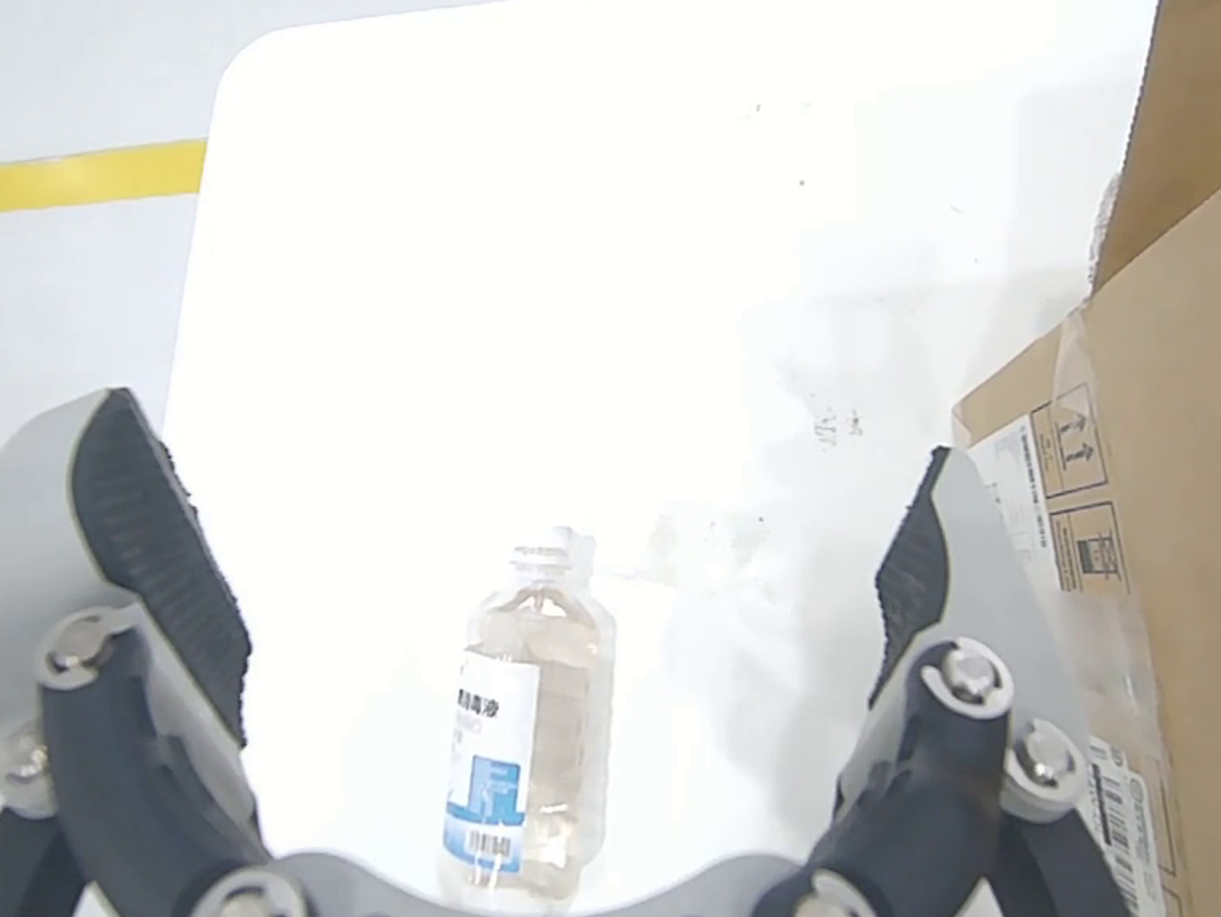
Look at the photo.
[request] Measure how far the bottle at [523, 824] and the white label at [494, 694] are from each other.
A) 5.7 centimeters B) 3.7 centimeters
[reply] A)
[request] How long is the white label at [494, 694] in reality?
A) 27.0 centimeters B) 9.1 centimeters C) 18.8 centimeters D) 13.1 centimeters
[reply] B)
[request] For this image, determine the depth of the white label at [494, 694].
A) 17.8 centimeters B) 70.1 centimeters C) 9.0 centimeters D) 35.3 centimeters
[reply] D)
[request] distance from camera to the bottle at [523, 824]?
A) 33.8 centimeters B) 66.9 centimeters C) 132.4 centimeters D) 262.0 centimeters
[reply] A)
